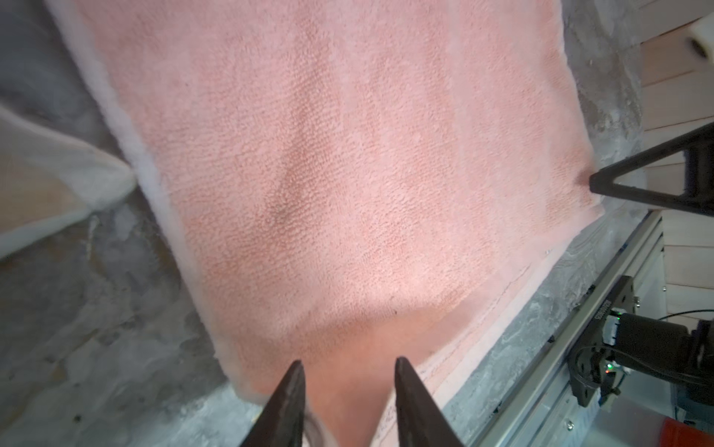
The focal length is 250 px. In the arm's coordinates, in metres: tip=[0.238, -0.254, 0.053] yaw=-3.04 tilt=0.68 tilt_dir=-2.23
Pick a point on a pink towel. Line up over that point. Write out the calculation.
Pink towel: at (358, 151)
Spot straight below the gripper: (313, 340)
Gap right in the picture ≈ 0.019 m
Gap up in the picture ≈ 0.088 m
Picture right, in the arm's axes = (cos(yaw), sin(yaw)) = (cos(-3.04), sin(-3.04)) = (-0.995, -0.101)
Picture up, in the arm's axes = (-sin(yaw), cos(yaw)) = (0.101, -0.995)
Move = gap right × picture right + gap up × picture up = 0.019 × (-0.995, -0.101) + 0.088 × (0.101, -0.995) = (-0.010, -0.089) m
Target = tip + move = (0.238, -0.254) + (-0.010, -0.089) = (0.228, -0.343) m
Distance to move = √((-0.010)² + (-0.089)²) = 0.090 m
Lined up before moving (within 0.02 m)? 0.090 ≥ 0.02, so no
